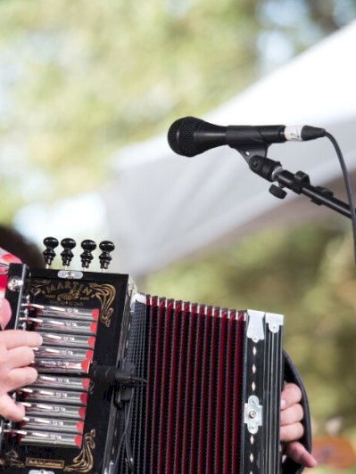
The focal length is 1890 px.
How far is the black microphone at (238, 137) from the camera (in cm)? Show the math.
Edge pixels: (166, 134), (326, 134)
Actual size across the view ≈ 37.3 cm
Apparent size = 326 - 166 = 160 px
Distance = focal length · actual size / apparent size = 1890 · 37.3 / 160 = 440.6 cm
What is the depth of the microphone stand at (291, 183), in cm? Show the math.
Edge pixels: (239, 151), (350, 210)
Actual size across the view ≈ 28.3 cm
Apparent size = √((350 - 239)² + (210 - 151)²) = 126 px
Distance = focal length · actual size / apparent size = 1890 · 28.3 / 126 = 424.5 cm
